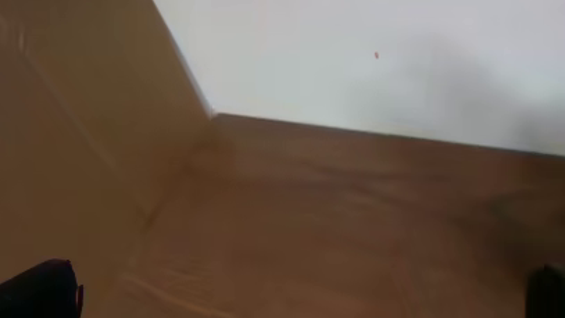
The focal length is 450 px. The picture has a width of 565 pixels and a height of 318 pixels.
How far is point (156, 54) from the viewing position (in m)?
0.735

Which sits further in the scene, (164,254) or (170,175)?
(170,175)

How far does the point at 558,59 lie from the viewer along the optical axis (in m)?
0.508

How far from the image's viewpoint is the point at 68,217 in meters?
0.638

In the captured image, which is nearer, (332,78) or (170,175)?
(332,78)

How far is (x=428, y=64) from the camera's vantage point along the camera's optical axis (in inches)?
23.36

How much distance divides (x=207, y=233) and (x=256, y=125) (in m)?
0.229

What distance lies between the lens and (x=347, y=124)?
30.23 inches

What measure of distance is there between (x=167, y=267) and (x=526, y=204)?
0.533 meters

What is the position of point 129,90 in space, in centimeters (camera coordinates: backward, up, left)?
(-69.7, 10.5, 23.3)

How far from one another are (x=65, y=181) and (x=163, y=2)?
308 millimetres

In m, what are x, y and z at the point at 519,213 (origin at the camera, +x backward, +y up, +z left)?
(-0.594, -0.073, -0.319)

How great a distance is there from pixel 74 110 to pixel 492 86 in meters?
0.560

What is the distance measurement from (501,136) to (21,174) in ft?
2.122

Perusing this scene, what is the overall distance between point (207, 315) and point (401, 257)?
0.917 ft

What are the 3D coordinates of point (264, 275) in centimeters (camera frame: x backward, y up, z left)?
(-65.7, -16.5, 2.5)

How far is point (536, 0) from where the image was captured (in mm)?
468

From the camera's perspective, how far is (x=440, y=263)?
0.588 metres

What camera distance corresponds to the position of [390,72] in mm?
633

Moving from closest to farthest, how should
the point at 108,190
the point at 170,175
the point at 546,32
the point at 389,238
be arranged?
1. the point at 546,32
2. the point at 389,238
3. the point at 108,190
4. the point at 170,175

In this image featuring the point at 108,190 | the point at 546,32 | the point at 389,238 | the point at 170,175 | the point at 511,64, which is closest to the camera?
the point at 546,32

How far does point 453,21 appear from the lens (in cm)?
52.8
